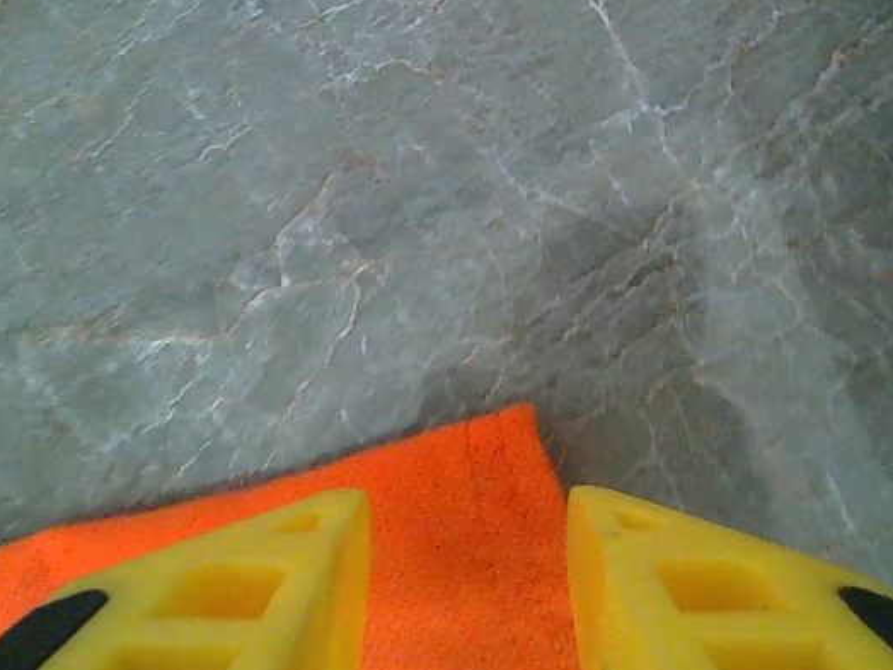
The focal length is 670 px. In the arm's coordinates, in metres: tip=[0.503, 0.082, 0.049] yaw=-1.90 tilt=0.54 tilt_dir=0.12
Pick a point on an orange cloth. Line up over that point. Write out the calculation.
Orange cloth: pixel (467, 604)
Where the gripper would land: (503, 470)
Offset right in the picture ≈ -0.006 m
Offset up in the picture ≈ -0.024 m
Picture right, in the arm's axes = (cos(yaw), sin(yaw)) = (cos(-1.90), sin(-1.90)) = (-0.323, -0.946)
Picture up, in the arm's axes = (-sin(yaw), cos(yaw)) = (0.946, -0.323)
Move = offset right * picture right + offset up * picture up = -0.006 * (-0.323, -0.946) + (-0.024) * (0.946, -0.323) = (-0.021, 0.013) m
New position = tip + move = (0.503, 0.082) + (-0.021, 0.013) = (0.482, 0.095) m
Distance to move = sqrt((-0.021)^2 + 0.013^2) = 0.025 m
Already lined up (within 0.02 m)? 0.025 >= 0.02, so no
